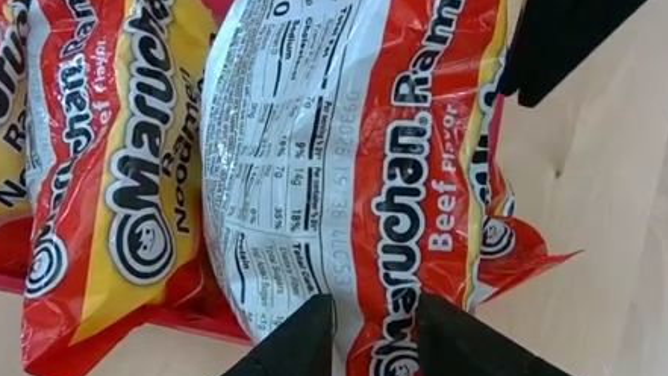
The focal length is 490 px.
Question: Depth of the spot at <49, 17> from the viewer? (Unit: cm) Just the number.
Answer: 14.4

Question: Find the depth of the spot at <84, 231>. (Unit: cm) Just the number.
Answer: 11.9

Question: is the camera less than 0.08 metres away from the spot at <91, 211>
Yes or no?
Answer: No

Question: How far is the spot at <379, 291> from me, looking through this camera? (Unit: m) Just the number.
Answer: 0.106

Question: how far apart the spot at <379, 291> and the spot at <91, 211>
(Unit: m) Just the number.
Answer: 0.073

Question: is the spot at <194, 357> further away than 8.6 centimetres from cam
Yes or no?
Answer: Yes

